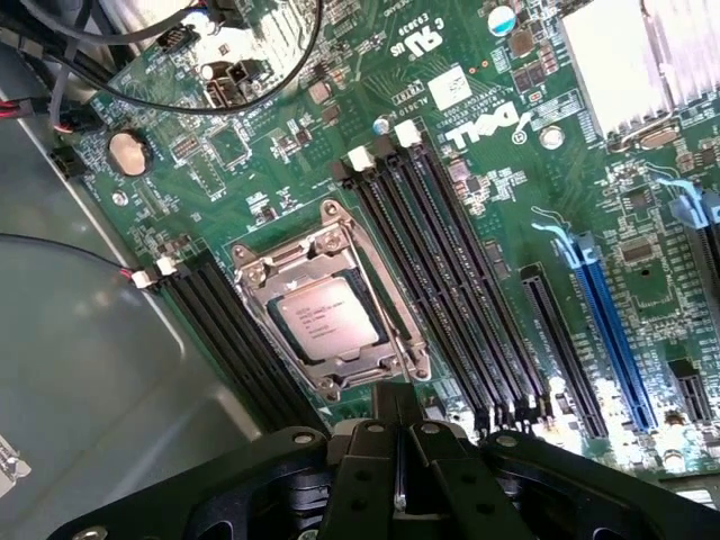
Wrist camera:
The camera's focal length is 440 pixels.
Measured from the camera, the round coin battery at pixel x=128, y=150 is 8.3 inches away.
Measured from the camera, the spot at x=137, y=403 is 8.7 inches away.
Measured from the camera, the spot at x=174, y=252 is 9.4 inches away.
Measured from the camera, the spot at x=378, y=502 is 3.0 inches away.
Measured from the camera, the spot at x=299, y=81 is 7.1 inches away.
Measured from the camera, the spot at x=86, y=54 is 8.4 inches away.
